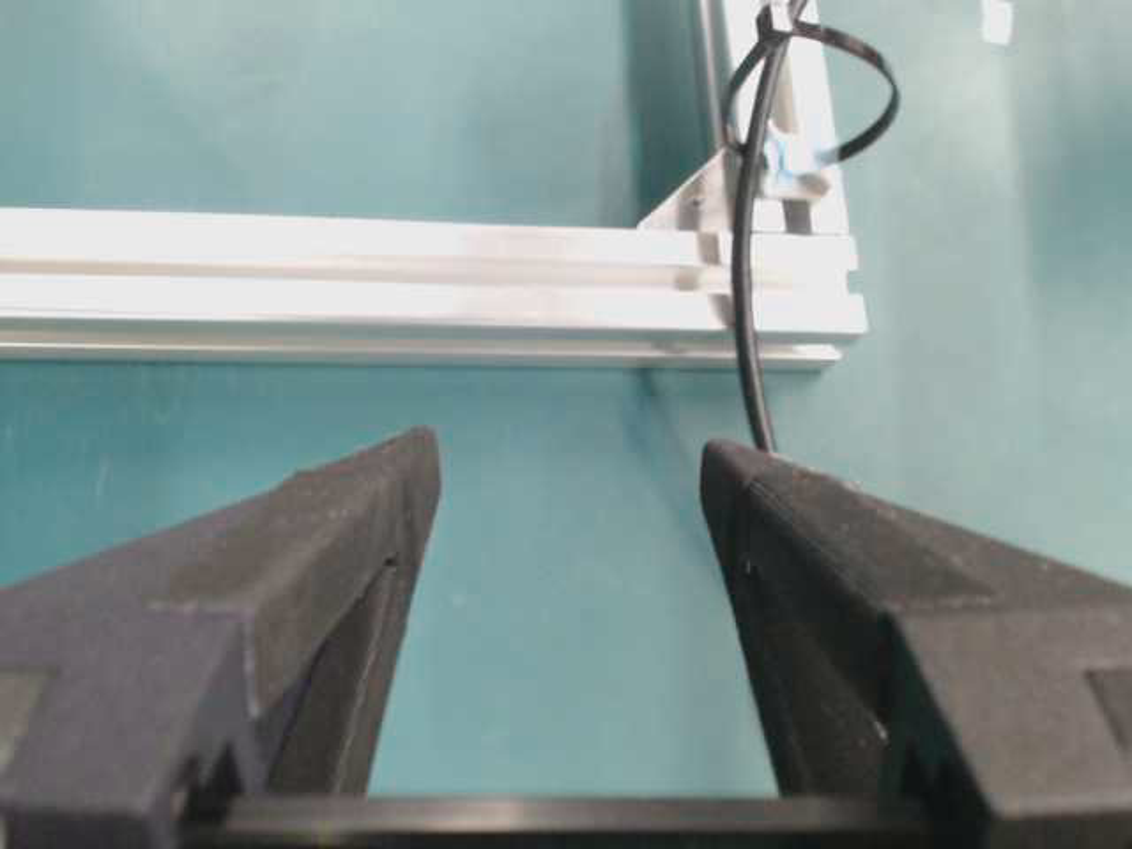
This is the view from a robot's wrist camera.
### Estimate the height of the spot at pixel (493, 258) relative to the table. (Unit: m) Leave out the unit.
0.029

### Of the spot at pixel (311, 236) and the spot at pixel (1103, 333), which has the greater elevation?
spot at pixel (311, 236)

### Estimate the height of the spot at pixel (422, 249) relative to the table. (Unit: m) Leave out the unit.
0.029

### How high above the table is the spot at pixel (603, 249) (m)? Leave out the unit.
0.029

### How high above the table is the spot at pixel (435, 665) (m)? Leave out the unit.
0.000

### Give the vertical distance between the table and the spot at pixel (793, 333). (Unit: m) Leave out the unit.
0.026

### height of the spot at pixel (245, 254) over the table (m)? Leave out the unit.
0.029

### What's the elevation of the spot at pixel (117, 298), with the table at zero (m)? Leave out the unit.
0.029

